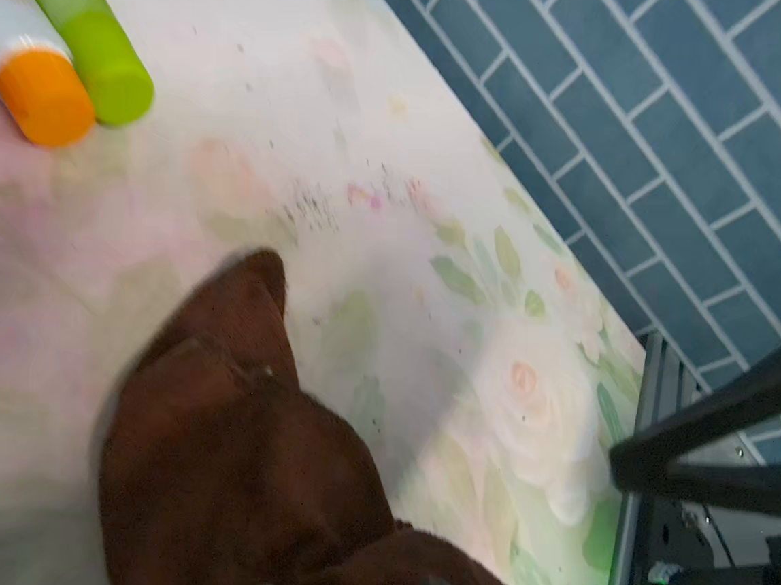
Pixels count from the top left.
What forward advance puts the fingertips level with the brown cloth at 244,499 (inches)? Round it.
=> 2
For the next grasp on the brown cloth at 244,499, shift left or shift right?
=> left
